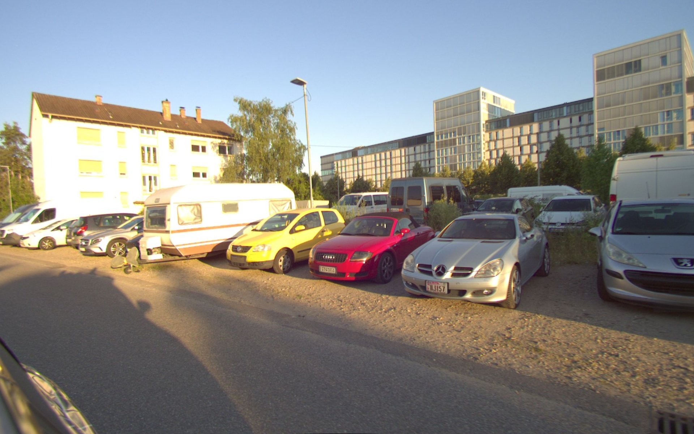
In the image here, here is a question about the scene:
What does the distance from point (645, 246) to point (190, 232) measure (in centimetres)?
1005

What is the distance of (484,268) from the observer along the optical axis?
517cm

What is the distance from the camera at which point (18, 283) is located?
29.2ft

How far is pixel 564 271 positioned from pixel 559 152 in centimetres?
6432

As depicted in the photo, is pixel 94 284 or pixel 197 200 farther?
pixel 197 200

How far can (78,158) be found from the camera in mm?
31660

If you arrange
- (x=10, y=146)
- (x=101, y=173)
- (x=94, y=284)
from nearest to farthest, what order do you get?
1. (x=94, y=284)
2. (x=101, y=173)
3. (x=10, y=146)

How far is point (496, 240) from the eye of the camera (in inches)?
234

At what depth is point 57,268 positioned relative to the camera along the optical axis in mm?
11885

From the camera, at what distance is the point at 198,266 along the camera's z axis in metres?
10.8

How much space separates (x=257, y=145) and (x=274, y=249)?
1049 inches

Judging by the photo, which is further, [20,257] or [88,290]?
[20,257]

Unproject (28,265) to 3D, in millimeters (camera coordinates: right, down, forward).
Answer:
(-11157, 1713, 12824)

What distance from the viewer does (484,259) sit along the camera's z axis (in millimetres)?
5179

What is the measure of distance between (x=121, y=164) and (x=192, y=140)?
7.35 m

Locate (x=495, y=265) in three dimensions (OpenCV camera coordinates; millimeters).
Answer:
(2192, 689, 5146)

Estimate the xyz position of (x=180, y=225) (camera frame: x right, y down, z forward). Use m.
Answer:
(-4.53, 0.27, 10.14)

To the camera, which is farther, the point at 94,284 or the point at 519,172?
the point at 519,172

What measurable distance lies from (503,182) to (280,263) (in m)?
66.7

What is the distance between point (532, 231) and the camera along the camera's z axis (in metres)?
6.68

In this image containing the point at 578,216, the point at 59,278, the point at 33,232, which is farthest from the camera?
the point at 33,232

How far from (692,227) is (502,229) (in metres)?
2.94

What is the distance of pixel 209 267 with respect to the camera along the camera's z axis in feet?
34.4
